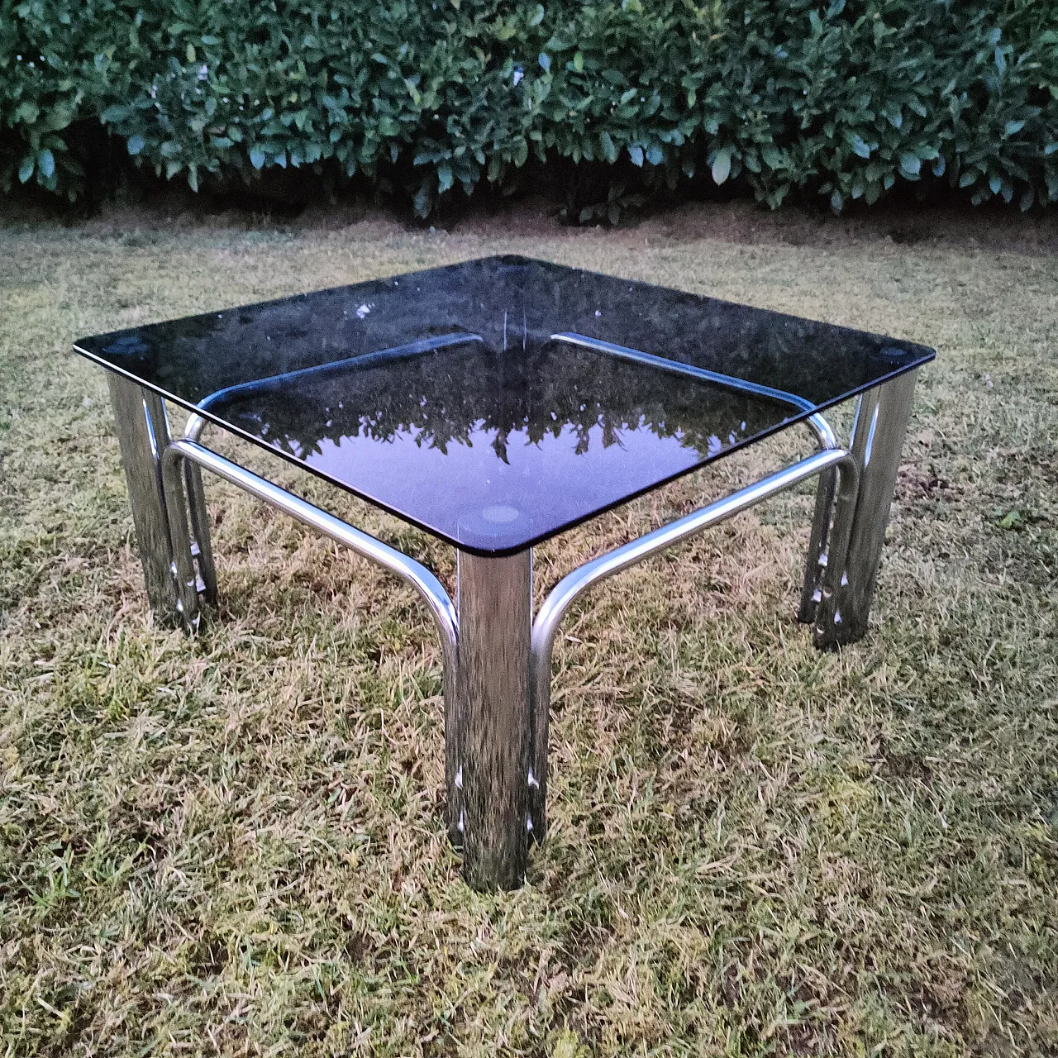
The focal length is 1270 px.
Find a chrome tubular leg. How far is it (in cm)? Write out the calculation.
Location: (491, 718)
Endpoints: (491, 887), (494, 559)
Size in pixels = √((494 − 491)² + (887 − 559)²) = 328 px
Actual size ≈ 36.8 cm
Distance from the camera = focal length × actual size ÷ size in pixels = 1270 × 36.8 ÷ 328 = 142.5 cm
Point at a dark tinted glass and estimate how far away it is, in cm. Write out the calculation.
Location: (501, 384)
Endpoints: (75, 346), (926, 359)
Size in pixels = √((926 − 75)² + (359 − 346)²) = 851 px
Actual size ≈ 116.9 cm
Distance from the camera = focal length × actual size ÷ size in pixels = 1270 × 116.9 ÷ 851 = 174.5 cm
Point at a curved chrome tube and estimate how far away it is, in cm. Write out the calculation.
Location: (634, 558)
Endpoints: (529, 691), (827, 427)
Size in pixels = √((827 − 529)² + (691 − 427)²) = 398 px
Actual size ≈ 46.6 cm
Distance from the camera = focal length × actual size ÷ size in pixels = 1270 × 46.6 ÷ 398 = 148.7 cm
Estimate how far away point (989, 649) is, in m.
1.98
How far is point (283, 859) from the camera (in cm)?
159.5
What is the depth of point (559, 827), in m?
1.65
